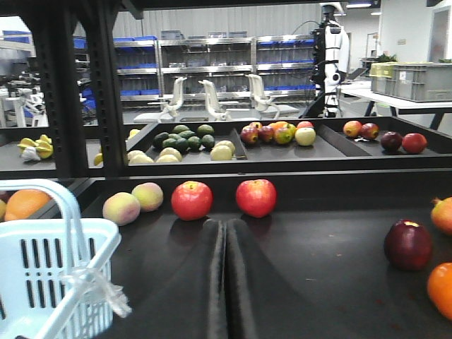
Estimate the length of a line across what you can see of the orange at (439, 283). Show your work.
True size: about 6.5 cm
Opposite edges: (439, 265), (439, 311)
Size in the image = 311 - 265 = 46 px
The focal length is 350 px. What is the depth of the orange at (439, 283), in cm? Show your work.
Distance = focal length * true size / size in the image = 350 * 6.5 / 46 = 49.5 cm
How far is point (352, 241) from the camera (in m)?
0.71
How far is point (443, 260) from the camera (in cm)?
63.4
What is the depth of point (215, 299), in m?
0.07
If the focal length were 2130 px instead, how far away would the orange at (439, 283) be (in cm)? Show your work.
Distance = focal length * true size / size in the image = 2130 * 6.5 / 46 = 301.0 cm
